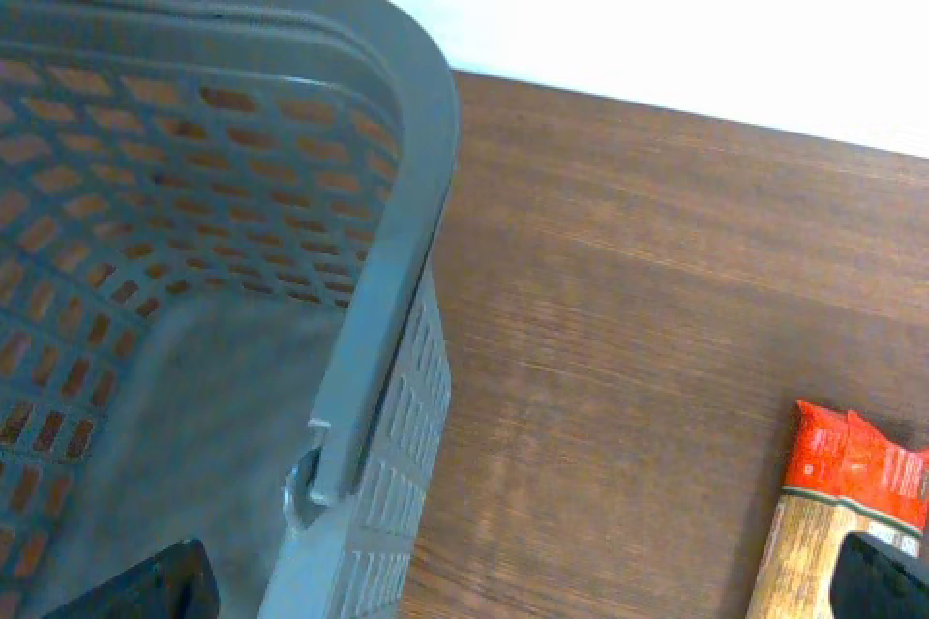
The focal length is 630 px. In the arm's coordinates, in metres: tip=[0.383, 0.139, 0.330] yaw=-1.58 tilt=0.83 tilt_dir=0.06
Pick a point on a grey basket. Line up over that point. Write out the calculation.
Grey basket: at (180, 155)
Going straight down, the gripper lands at: (564, 591)
Gap right in the image ~ -0.188 m
Gap up in the image ~ 0.202 m
Image right, in the arm's axes = (cos(yaw), sin(yaw)) = (cos(-1.58), sin(-1.58)) = (-0.009, -1.000)
Image up, in the arm's axes = (-sin(yaw), cos(yaw)) = (1.000, -0.009)
Move = gap right * image right + gap up * image up = -0.188 * (-0.009, -1.000) + 0.202 * (1.000, -0.009) = (0.204, 0.186) m
New position = tip + move = (0.383, 0.139) + (0.204, 0.186) = (0.587, 0.325) m
Length of the move = sqrt(0.204**2 + 0.186**2) = 0.276 m
Already lined up (within 0.02 m)? 0.276 >= 0.02, so no
